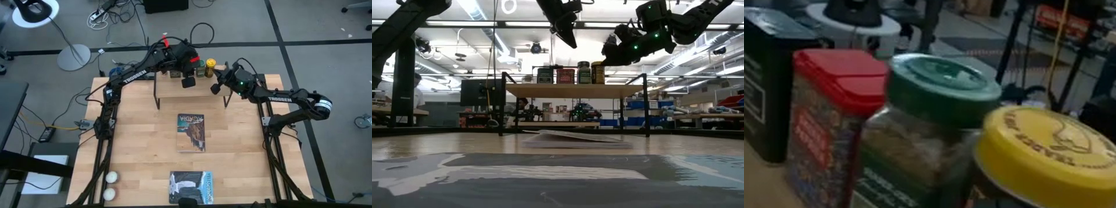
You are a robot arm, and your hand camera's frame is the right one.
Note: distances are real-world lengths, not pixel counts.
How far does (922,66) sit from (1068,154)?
0.067 meters

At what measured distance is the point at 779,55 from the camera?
0.229 metres

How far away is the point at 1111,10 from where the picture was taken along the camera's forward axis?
2.358m

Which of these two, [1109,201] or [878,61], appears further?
[878,61]

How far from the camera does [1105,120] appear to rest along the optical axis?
5.850ft

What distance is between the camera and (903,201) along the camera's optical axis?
15.6cm

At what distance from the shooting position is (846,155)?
0.196 m

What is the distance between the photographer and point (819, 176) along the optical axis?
0.686 ft

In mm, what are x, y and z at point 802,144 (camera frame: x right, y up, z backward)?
(-68, -22, -219)

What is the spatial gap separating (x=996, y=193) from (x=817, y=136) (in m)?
0.113

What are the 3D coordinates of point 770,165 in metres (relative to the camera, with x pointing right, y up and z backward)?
(-0.099, -0.039, -0.255)

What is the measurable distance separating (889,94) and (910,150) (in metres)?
0.022

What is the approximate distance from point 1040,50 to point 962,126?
3.761 m

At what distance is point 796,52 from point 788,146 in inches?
2.16

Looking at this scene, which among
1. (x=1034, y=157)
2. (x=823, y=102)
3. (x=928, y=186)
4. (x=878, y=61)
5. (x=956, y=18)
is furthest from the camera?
(x=956, y=18)

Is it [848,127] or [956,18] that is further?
[956,18]

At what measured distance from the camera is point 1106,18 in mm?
2425

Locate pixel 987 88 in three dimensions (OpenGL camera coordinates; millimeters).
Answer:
(22, 6, -155)

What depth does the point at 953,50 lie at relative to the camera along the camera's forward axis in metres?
3.908

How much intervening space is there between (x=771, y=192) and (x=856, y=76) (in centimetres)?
8.8

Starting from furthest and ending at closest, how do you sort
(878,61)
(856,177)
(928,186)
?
1. (878,61)
2. (856,177)
3. (928,186)

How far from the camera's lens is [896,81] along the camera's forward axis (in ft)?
0.486

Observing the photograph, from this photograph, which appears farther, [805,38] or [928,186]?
[805,38]
